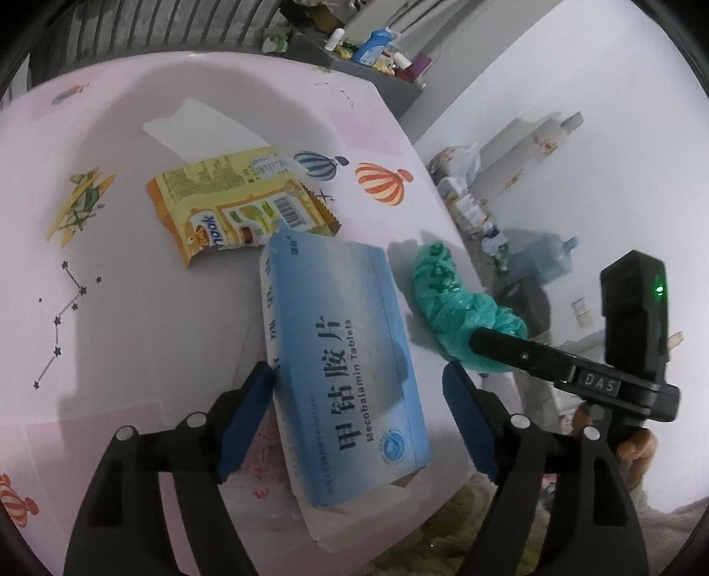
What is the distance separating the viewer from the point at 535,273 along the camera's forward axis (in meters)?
1.23

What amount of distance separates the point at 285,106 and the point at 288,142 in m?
0.08

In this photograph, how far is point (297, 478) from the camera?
0.328 ft

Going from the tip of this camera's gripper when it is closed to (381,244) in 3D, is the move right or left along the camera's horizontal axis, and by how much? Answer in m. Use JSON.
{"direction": "right", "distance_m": 0.023}

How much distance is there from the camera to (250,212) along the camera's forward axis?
155 millimetres

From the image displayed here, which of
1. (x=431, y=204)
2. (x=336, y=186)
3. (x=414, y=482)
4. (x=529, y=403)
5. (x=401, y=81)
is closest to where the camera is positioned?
(x=414, y=482)

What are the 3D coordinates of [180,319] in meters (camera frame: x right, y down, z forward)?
(-0.095, 0.011, 0.127)

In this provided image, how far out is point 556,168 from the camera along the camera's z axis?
1084 millimetres

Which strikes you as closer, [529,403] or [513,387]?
[513,387]

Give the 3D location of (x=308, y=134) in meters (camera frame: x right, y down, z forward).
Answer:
(-0.048, -0.170, 0.242)

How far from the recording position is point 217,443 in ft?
0.22

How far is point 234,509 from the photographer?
0.10 meters

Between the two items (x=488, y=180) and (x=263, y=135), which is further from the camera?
(x=488, y=180)

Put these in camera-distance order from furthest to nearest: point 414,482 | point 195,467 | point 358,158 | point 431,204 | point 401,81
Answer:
1. point 401,81
2. point 431,204
3. point 358,158
4. point 414,482
5. point 195,467

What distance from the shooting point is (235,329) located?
0.14m

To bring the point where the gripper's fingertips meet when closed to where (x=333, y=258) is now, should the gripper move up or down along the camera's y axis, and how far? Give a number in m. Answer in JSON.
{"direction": "up", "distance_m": 0.056}

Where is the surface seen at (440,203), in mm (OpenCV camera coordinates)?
(110, -120, 318)

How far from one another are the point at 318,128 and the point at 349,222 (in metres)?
0.14

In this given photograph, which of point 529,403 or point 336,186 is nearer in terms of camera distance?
point 336,186

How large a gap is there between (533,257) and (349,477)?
4.958 ft

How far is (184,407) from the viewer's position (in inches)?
4.36

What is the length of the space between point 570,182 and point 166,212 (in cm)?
171.7

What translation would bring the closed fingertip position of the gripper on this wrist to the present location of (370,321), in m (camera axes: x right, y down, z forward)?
(0.009, -0.022, 0.012)

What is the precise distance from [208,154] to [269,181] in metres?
0.07

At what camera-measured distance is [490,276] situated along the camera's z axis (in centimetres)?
126.4

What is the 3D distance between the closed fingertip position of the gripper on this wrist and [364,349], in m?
0.01

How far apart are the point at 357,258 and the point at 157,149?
18.8 cm
